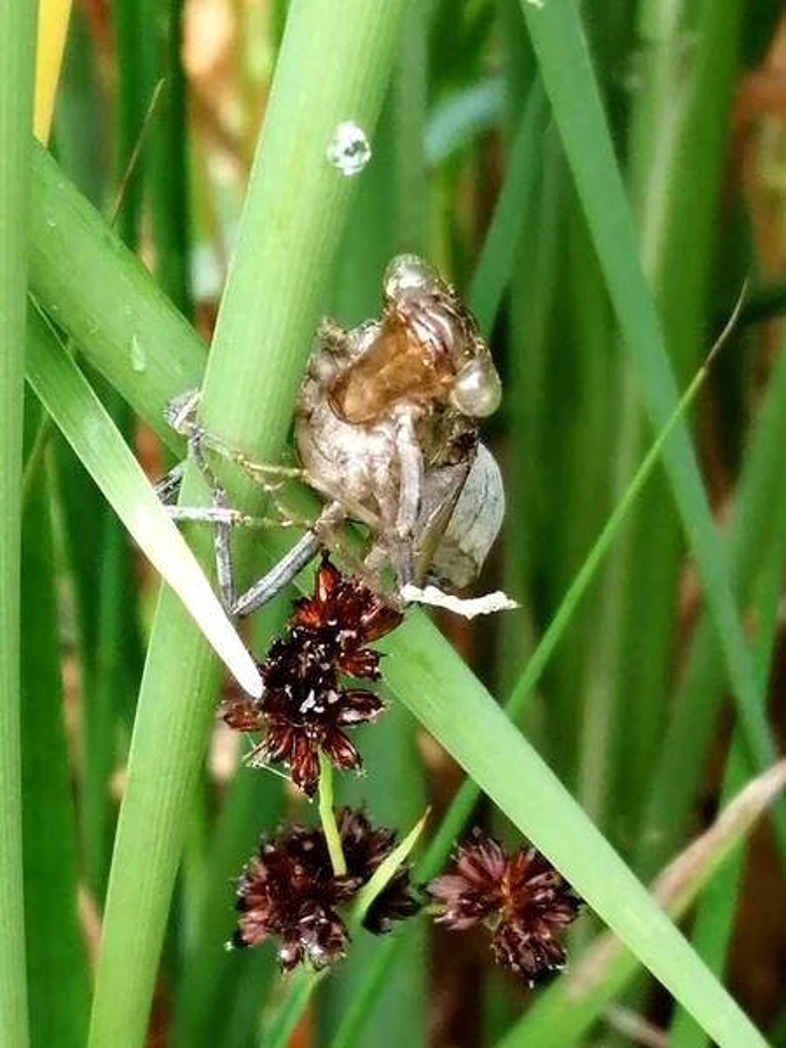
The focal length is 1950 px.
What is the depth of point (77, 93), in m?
0.154
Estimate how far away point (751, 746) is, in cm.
11.4
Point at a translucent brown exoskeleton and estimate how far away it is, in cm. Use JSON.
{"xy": [383, 444], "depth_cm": 11.0}
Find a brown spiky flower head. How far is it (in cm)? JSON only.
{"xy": [318, 678], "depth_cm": 9.2}
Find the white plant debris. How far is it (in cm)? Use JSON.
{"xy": [460, 601], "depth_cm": 9.6}
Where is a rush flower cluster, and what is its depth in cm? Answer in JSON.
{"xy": [311, 856], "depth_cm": 9.8}
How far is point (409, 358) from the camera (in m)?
0.108
